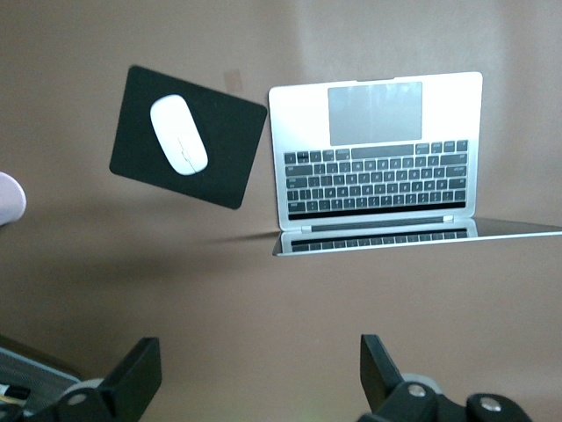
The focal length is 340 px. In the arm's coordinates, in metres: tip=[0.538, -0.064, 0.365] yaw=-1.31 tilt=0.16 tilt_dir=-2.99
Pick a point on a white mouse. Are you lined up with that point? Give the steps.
White mouse: at (174, 127)
Going straight down, the gripper lands at: (280, 198)
Gap right in the image ≈ -0.147 m
Gap up in the image ≈ 0.108 m
Image right, in the arm's axes = (cos(yaw), sin(yaw)) = (cos(-1.31), sin(-1.31)) = (0.258, -0.966)
Image up, in the arm's axes = (-sin(yaw), cos(yaw)) = (0.966, 0.258)
Move = gap right · image right + gap up · image up = -0.147 · (0.258, -0.966) + 0.108 · (0.966, 0.258) = (0.066, 0.170) m
Target = tip + move = (0.538, -0.064) + (0.066, 0.170) = (0.604, 0.106) m
Distance to move = √(0.066² + 0.170²) = 0.182 m
Lined up (within 0.02 m)? 0.182 ≥ 0.02, so no
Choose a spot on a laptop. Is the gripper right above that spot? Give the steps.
Laptop: at (375, 157)
Going straight down, the gripper lands at: (280, 198)
Gap right in the image ≈ 0.141 m
Gap up in the image ≈ 0.059 m
Image right, in the arm's axes = (cos(yaw), sin(yaw)) = (cos(-1.31), sin(-1.31)) = (0.258, -0.966)
Image up, in the arm's axes = (-sin(yaw), cos(yaw)) = (0.966, 0.258)
Move = gap right · image right + gap up · image up = 0.141 · (0.258, -0.966) + 0.059 · (0.966, 0.258) = (0.093, -0.121) m
Target = tip + move = (0.538, -0.064) + (0.093, -0.121) = (0.631, -0.185) m
Distance to move = √(0.093² + (-0.121)²) = 0.153 m
Lined up (within 0.02 m)? 0.153 ≥ 0.02, so no
